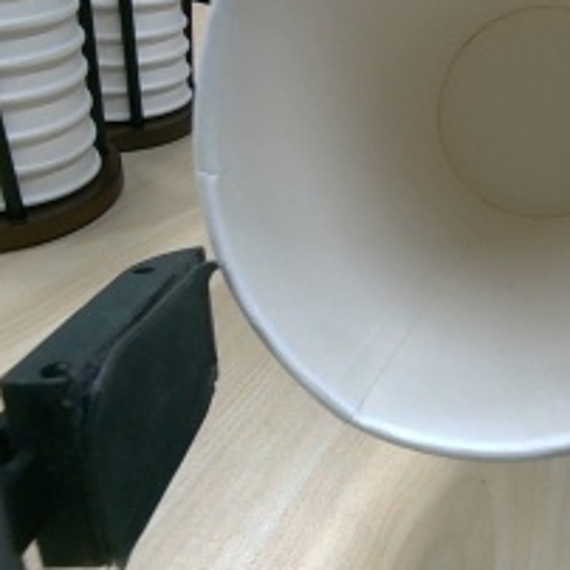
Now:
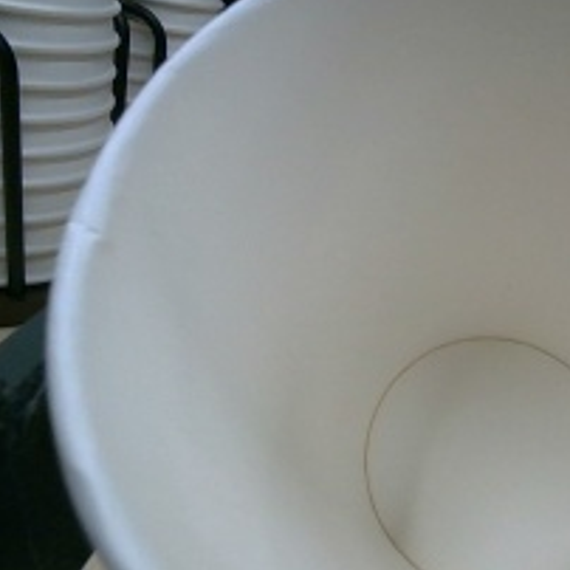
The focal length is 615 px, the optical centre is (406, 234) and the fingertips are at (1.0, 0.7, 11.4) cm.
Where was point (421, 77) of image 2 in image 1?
out of view
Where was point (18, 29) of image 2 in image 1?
out of view
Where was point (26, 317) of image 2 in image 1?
[35, 241]
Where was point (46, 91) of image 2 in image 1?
out of view
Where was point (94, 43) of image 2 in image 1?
out of view
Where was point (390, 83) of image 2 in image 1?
out of view
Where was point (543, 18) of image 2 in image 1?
out of view
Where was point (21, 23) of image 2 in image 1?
out of view
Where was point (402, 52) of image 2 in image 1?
out of view
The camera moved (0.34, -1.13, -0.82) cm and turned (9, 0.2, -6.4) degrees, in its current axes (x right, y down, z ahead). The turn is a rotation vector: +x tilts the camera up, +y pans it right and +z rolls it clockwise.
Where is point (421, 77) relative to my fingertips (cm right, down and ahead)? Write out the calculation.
Match in image 1: out of view, so can't triangulate
Estimated depth ≈ 8.4 cm
Right of the camera = (x - centre x) × depth / focal length = (421 - 406) × 8.4 / 615 = 0.2 cm
Down from the camera = (y - centre y) × depth / focal length = (77 - 234) × 8.4 / 615 = -2.1 cm
Offset = (right, down, depth) - fingertips = (0.2, -2.1, 8.4) - (1.0, 0.7, 11.4) = (-0.8, -2.8, -3.0) cm
Between the fingers? no
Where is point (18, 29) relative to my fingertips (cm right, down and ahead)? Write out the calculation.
Match in image 1: out of view, so can't triangulate
Estimated depth ≈ 22.5 cm
Right of the camera ≈ -14.4 cm
Down from the camera ≈ -7.6 cm
Offset = (right, down, depth) - fingertips = (-14.4, -7.6, 22.5) - (1.0, 0.7, 11.4) = (-15.4, -8.3, 11.1) cm
Between the fingers? no
